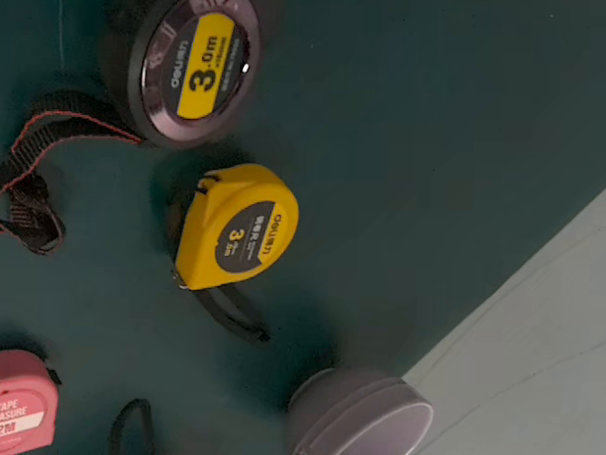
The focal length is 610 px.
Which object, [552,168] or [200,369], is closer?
[200,369]

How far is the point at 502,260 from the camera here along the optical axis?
56.2 cm

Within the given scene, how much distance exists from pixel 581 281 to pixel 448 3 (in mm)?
361

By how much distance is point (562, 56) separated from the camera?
432 millimetres

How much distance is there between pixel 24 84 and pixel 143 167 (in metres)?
0.068

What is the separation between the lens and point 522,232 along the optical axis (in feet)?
1.815

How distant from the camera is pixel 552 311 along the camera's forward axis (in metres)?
0.619

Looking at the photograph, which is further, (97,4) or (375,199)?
(375,199)

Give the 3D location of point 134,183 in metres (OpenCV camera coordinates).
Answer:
(-0.075, -0.019, 0.265)

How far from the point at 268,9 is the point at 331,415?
28.5 cm

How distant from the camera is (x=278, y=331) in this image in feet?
1.335

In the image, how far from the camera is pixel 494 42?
0.379 m

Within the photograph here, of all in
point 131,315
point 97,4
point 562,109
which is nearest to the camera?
point 97,4

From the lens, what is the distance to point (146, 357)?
0.337 m

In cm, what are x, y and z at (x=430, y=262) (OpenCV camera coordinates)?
(8.3, 2.6, 48.5)

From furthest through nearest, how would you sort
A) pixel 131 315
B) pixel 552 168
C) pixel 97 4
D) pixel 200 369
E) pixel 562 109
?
pixel 552 168
pixel 562 109
pixel 200 369
pixel 131 315
pixel 97 4

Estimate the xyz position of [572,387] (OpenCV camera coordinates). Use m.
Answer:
(0.213, 0.130, 0.591)

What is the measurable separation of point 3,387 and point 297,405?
254 millimetres

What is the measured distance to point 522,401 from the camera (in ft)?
1.957

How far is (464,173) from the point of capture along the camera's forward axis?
1.445 feet

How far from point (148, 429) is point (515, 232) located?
12.73 inches

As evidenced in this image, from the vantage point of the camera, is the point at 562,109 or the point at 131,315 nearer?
the point at 131,315

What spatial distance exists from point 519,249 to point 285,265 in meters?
0.263
